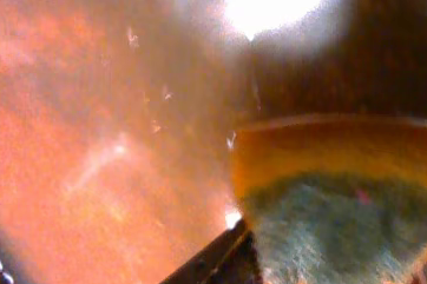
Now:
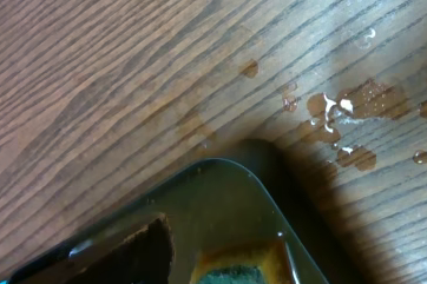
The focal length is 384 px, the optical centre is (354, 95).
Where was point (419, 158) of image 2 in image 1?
out of view
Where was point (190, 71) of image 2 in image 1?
out of view
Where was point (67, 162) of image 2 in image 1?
out of view
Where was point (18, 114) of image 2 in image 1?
out of view
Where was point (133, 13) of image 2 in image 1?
out of view
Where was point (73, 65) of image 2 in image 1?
out of view
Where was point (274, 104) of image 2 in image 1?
out of view
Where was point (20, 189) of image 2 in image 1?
out of view
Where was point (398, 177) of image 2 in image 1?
out of view
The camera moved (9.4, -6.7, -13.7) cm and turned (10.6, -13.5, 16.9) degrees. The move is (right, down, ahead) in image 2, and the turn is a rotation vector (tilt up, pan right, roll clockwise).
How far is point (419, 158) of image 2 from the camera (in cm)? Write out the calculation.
In image 1: out of view, so can't triangulate
Depth by eye: about 20.4 cm
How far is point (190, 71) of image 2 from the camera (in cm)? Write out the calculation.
In image 1: out of view, so can't triangulate
Depth by eye: about 21.2 cm
